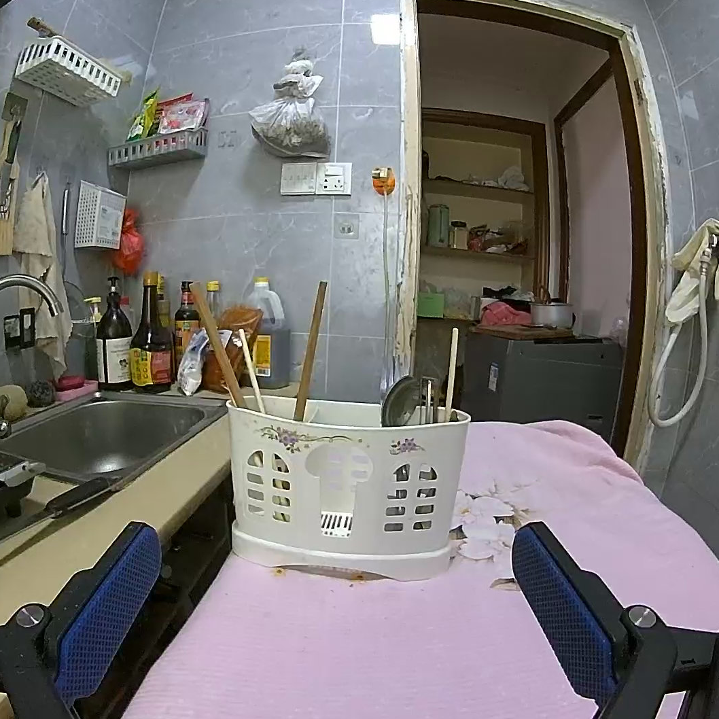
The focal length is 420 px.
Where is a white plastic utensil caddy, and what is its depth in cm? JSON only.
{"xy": [348, 489], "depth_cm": 29.5}
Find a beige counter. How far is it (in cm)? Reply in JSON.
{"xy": [10, 560], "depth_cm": 25.9}
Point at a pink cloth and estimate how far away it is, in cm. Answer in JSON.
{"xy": [363, 683], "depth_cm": 20.8}
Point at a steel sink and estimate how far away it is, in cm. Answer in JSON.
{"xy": [105, 428], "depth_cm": 79.4}
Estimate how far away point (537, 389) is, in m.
1.29
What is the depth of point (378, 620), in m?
0.26
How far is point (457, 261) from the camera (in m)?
2.12
